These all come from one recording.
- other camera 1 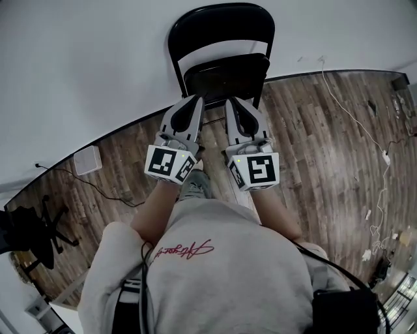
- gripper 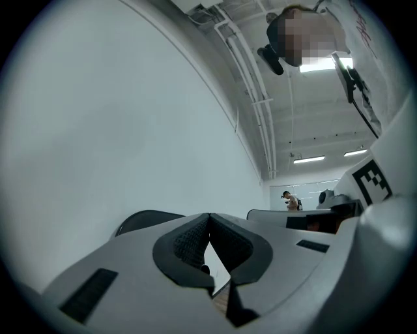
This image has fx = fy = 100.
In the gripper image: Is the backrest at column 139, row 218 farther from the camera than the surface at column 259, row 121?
No.
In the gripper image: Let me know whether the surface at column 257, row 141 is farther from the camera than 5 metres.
No.
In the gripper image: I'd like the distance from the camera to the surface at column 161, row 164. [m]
0.43 metres.
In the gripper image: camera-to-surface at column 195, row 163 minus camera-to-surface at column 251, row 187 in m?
-1.23 metres.
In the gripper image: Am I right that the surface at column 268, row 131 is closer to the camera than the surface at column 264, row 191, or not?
Yes.
